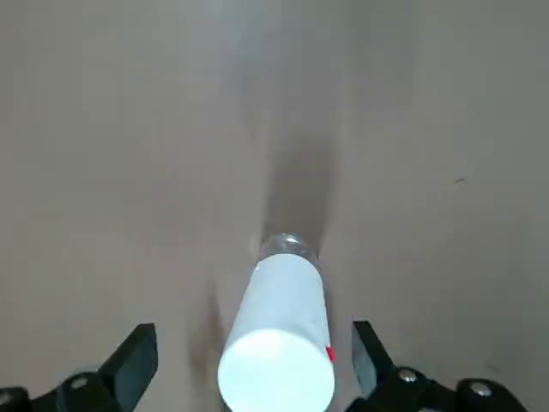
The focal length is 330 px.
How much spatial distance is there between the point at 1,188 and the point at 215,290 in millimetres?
248

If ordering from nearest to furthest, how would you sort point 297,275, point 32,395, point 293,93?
point 297,275, point 293,93, point 32,395

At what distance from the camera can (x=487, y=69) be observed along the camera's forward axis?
290 mm

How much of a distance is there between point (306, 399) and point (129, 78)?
30.5cm

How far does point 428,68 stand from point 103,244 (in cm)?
36.1

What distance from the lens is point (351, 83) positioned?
0.986 feet

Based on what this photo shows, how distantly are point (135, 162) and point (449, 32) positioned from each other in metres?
0.313

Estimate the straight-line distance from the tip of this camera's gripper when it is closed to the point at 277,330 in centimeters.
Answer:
1.1

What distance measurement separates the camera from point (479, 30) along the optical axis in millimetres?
285

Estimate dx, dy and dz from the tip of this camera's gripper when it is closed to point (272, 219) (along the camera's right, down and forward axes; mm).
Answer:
(5, -43, 175)

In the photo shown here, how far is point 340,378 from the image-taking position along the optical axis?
35.9 cm

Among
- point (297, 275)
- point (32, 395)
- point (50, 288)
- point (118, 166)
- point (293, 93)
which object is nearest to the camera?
point (297, 275)

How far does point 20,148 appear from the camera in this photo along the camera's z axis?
334 mm

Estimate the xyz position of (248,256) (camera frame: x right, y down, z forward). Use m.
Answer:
(-0.028, 0.050, 0.340)

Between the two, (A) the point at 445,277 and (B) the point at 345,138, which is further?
(A) the point at 445,277

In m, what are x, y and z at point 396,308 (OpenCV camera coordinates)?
(0.125, 0.104, 0.341)

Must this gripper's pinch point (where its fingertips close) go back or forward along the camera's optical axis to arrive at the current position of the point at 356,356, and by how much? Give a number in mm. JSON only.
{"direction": "back", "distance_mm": 24}

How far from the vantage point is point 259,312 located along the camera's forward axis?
0.177m

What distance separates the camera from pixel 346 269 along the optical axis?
0.336 metres

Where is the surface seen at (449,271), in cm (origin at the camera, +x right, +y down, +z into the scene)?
(17.3, 6.4, 33.0)

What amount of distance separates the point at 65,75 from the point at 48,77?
18 mm

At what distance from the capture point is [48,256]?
356mm

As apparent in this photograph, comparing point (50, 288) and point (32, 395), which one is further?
point (32, 395)

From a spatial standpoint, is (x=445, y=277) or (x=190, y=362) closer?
(x=445, y=277)

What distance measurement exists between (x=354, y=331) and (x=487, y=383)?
0.048 m

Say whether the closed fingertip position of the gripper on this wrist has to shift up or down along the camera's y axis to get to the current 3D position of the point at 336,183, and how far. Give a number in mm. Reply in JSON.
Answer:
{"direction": "up", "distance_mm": 78}

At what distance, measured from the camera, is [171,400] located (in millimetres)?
383
